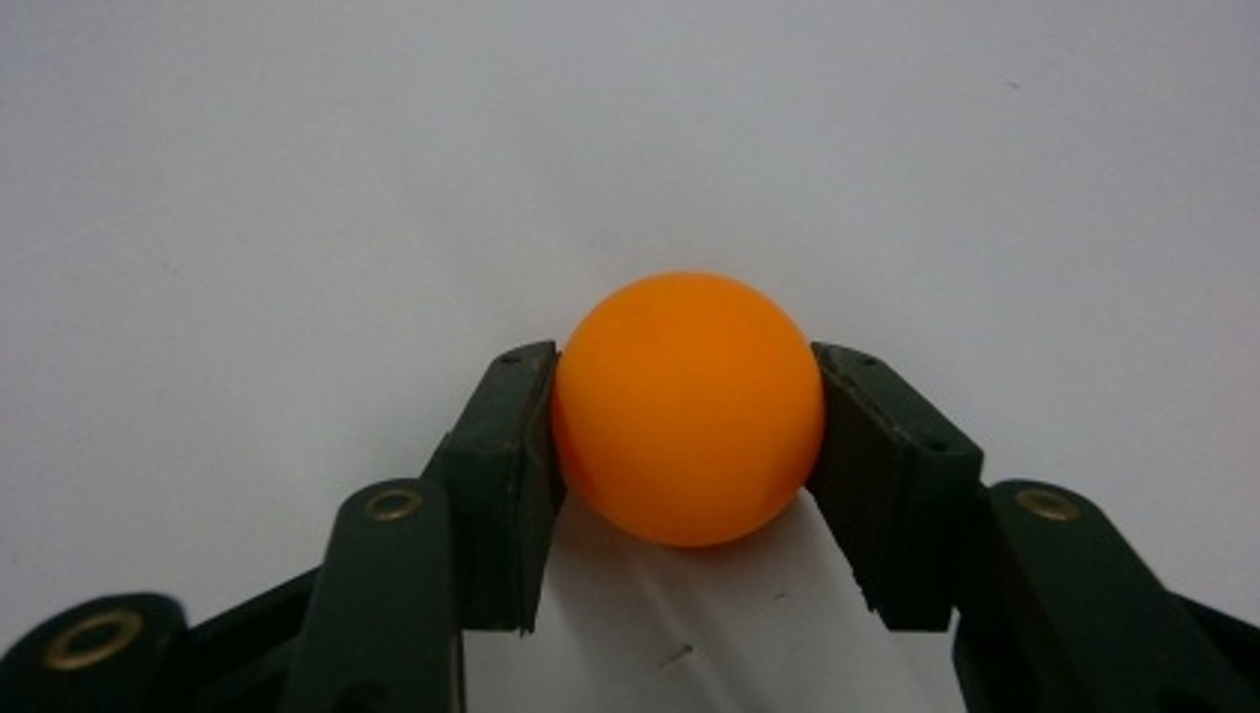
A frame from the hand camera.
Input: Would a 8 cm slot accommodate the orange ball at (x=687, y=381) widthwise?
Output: Yes.
